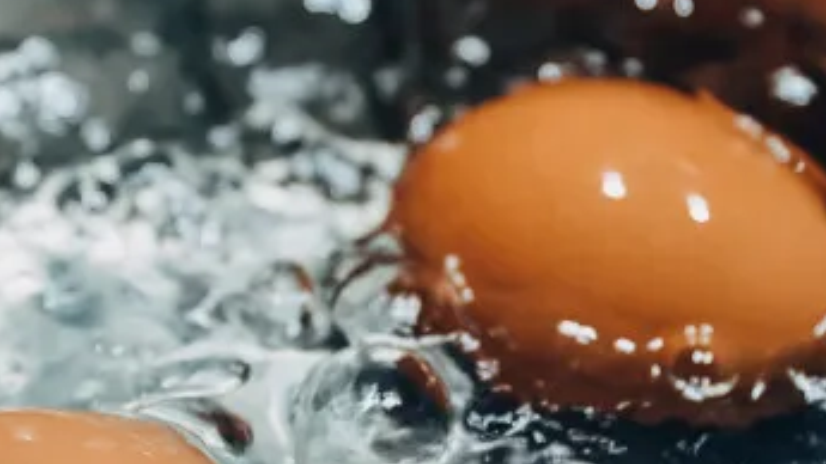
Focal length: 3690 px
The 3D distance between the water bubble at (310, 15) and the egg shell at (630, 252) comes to 6.9 cm.
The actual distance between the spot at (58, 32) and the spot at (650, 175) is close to 8.1 cm.
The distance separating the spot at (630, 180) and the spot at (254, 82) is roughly 6.6 cm.
